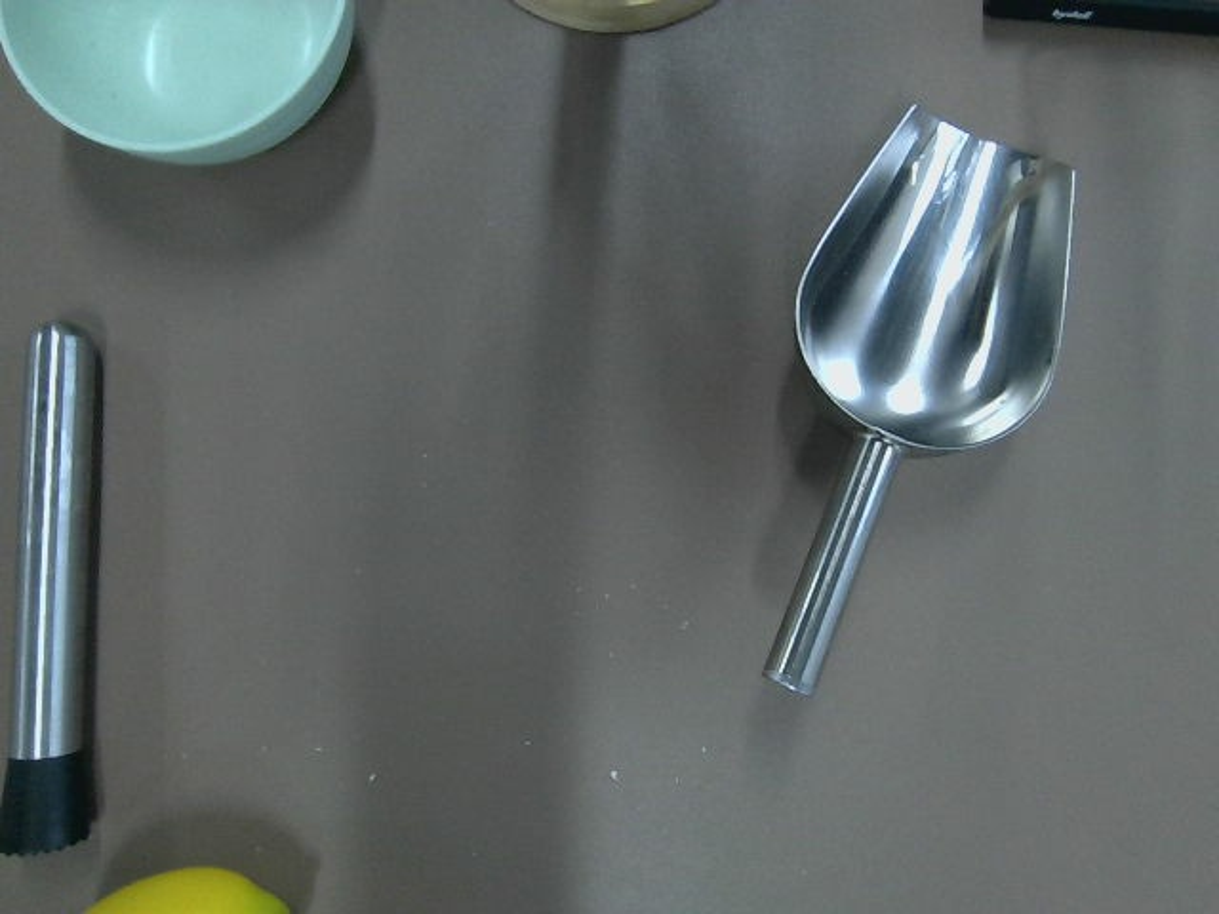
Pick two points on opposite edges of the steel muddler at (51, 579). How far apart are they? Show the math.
Actual span: about 20.9 cm
Opposite edges: (47, 852), (56, 325)
Span in pixels = sqrt((56 - 47)^2 + (852 - 325)^2) = 527 px
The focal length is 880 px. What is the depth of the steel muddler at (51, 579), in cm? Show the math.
Distance = focal length * actual span / span in pixels = 880 * 20.9 / 527 = 34.9 cm
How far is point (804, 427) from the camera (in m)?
0.359
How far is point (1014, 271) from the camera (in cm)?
33.7
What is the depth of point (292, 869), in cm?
35.3
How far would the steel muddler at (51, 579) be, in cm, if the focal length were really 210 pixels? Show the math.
Distance = focal length * actual span / span in pixels = 210 * 20.9 / 527 = 8.3 cm
